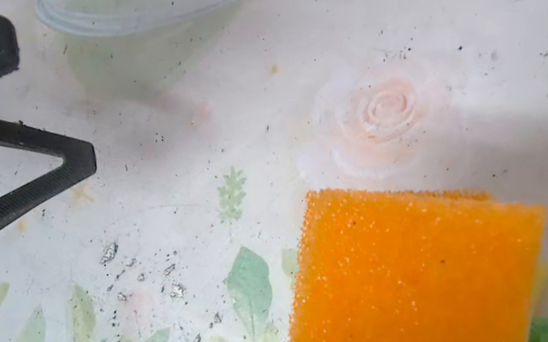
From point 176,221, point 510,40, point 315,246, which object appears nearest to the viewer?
point 315,246

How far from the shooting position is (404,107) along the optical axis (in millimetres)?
268

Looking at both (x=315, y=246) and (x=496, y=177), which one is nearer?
(x=315, y=246)

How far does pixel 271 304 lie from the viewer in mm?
267

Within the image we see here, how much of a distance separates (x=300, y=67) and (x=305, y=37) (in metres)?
0.020

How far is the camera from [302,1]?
332mm

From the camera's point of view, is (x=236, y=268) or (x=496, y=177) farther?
(x=236, y=268)

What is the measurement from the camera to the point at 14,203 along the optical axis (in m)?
0.247

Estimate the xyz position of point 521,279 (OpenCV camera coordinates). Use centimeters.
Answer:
(6.6, 2.7, 11.1)

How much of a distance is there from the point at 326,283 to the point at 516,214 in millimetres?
58

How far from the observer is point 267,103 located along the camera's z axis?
0.318m

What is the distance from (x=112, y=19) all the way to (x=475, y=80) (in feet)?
0.986

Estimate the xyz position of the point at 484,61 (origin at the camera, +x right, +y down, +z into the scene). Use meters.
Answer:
(0.116, -0.055, 0.253)

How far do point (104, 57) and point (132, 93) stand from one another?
0.049 meters

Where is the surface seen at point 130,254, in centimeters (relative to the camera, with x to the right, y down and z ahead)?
(-9.8, 5.7, 33.5)

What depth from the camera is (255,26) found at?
0.345m

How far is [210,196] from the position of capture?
316 mm

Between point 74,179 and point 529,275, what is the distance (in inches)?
8.70

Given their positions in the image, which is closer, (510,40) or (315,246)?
(315,246)

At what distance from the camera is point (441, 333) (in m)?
0.116

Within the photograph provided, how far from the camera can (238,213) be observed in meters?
0.300

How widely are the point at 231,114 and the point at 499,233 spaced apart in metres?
0.235

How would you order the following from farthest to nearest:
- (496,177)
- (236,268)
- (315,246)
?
(236,268), (496,177), (315,246)
